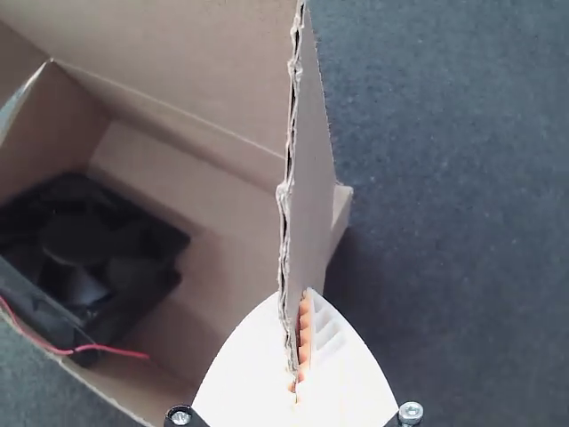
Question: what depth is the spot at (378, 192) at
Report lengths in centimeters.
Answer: Around 28.1 centimeters

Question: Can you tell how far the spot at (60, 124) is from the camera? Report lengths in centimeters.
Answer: Around 25.8 centimeters

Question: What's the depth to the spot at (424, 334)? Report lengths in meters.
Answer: Around 0.262 meters

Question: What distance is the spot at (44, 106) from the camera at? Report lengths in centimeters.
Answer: Around 23.8 centimeters

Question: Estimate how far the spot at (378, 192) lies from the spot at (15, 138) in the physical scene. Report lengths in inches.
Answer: Around 8.4 inches

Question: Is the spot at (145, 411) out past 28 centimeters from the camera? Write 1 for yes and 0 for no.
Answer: 0

